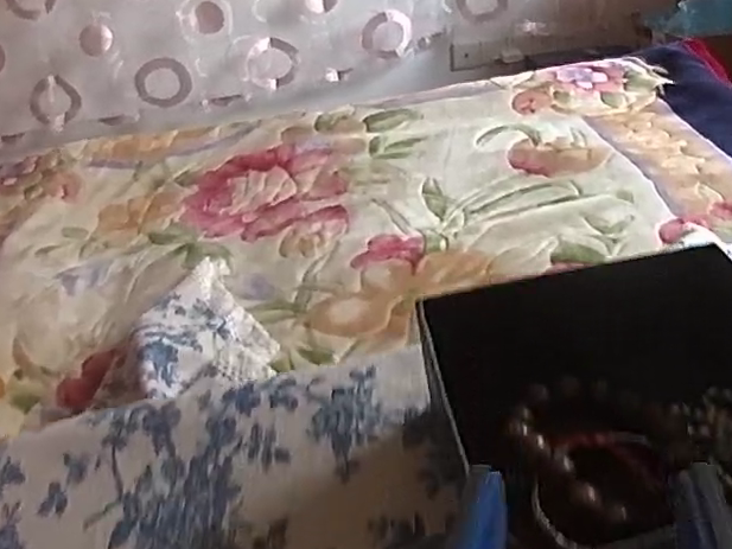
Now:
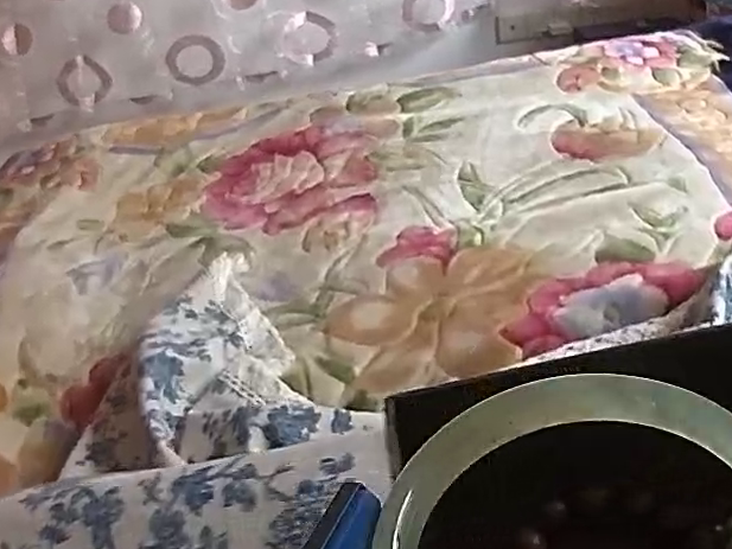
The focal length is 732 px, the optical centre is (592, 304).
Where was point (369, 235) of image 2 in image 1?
[342, 242]
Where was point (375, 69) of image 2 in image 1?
[336, 93]
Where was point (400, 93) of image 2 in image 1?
[365, 114]
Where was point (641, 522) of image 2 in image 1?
[604, 400]
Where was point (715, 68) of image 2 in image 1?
[660, 91]
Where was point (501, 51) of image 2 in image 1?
[457, 77]
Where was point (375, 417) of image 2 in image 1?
hidden
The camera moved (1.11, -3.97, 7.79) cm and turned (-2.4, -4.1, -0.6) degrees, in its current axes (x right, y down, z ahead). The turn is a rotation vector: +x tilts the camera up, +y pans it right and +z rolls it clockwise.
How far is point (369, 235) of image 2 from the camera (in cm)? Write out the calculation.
Same point in image 1: (342, 242)
Lens distortion: too large to triangulate
Depth by eye ≈ 86.0 cm
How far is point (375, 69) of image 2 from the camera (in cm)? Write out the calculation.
Same point in image 1: (336, 93)
Lens distortion: too large to triangulate
Depth by eye ≈ 189.8 cm
